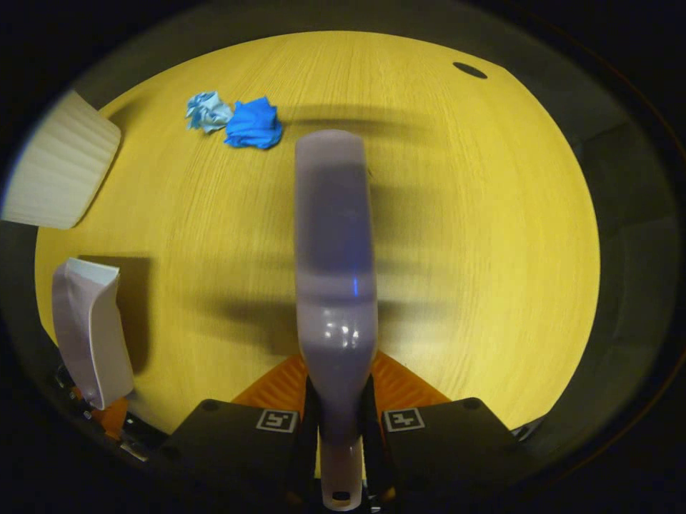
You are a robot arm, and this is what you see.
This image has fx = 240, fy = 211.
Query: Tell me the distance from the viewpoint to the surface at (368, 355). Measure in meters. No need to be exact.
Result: 0.10 m
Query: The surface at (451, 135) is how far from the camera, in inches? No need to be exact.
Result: 7 in
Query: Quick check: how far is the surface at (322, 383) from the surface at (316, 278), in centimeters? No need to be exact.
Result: 6 cm
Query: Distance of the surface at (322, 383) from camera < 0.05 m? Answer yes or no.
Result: no
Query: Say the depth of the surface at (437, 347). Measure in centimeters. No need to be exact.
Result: 15 cm
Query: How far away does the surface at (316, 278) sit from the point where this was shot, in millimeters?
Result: 97 mm
